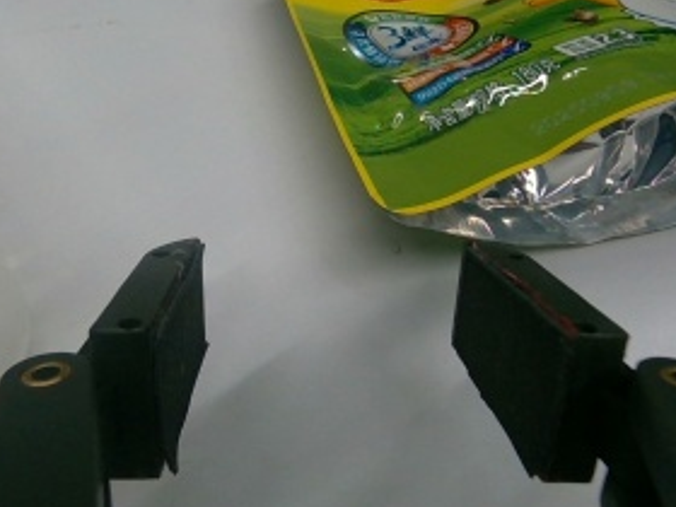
Identify whichever of the point at <667, 68> and the point at <112, 435> lies farther from the camera. the point at <667, 68>
In terms of distance from the camera, by what margin does the point at <665, 155> exceed the point at <71, 339> (mm)? Roughly is fine. 34 mm
distance the point at <71, 339> and the point at <667, 68>
[mm] Roughly is fine. 148 mm
whether the point at <624, 225> is farther from the viewer than the point at <556, 63> yep
I'd like the distance from the camera to the point at <645, 259>. [mm] Roughly is fine. 145 mm
Give the 3D distance separating the point at <624, 225> and the point at <112, 435>. [mm] Roughly is fine. 137 mm
